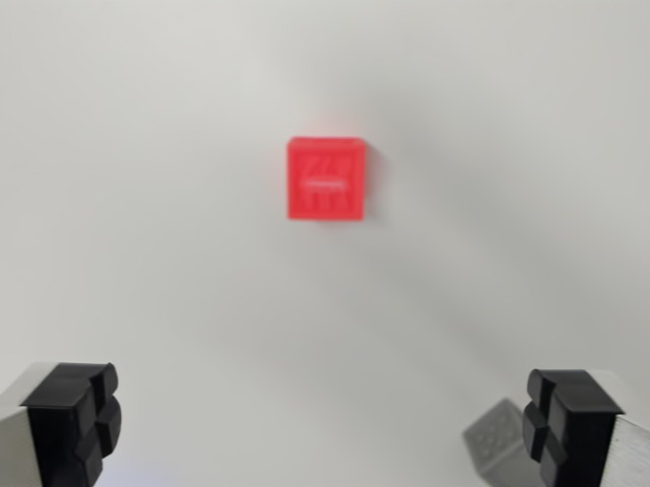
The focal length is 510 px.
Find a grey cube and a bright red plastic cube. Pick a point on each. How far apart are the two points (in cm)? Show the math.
Grey cube: at (504, 464), depth ≈ 42.1 cm
Bright red plastic cube: at (326, 166), depth ≈ 35.7 cm
Gap across the image ≈ 27.4 cm
Depth gap = 42.1 − 35.7 = 6.4 cm
Total distance = √(gap across the image² + depth gap²) = √(27.4² + 6.4²) = 28.1 cm
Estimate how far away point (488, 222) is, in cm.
42.5
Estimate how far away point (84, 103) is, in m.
0.40
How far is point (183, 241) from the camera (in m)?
0.43
